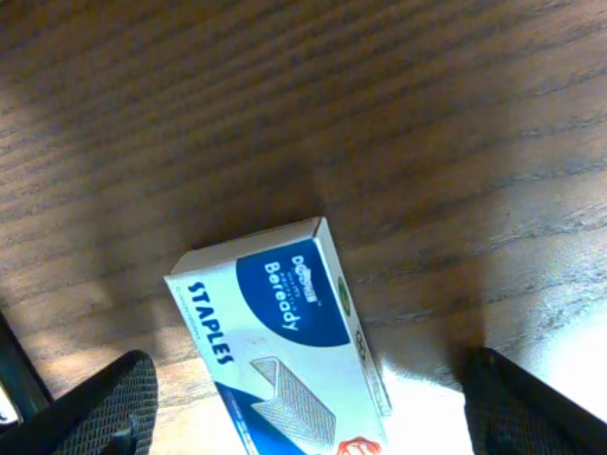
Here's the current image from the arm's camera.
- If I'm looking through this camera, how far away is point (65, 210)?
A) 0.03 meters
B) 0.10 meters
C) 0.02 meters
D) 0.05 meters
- B
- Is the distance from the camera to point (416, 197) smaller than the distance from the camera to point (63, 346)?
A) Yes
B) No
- A
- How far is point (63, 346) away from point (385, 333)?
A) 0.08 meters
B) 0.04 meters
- A
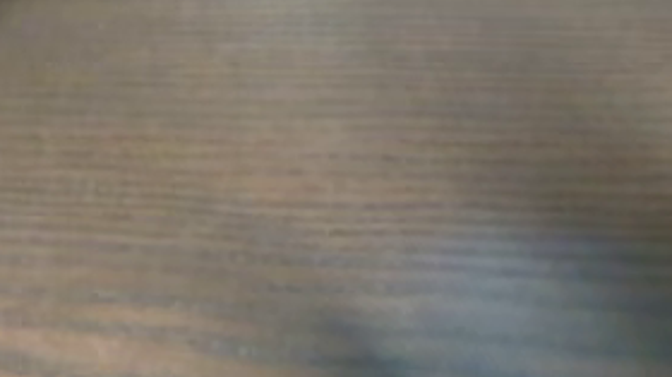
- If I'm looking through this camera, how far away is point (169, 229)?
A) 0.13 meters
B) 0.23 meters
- B
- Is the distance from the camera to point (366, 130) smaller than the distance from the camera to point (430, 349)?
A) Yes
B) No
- B
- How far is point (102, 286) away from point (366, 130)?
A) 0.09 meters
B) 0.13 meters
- A
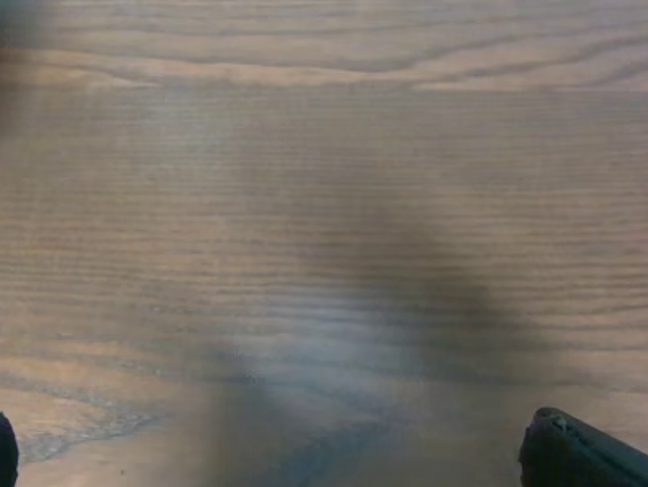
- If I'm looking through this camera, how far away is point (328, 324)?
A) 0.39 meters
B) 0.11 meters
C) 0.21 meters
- C
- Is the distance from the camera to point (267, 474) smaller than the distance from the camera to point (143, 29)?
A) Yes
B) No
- A
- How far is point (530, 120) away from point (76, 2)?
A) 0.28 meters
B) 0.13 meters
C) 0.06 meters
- A
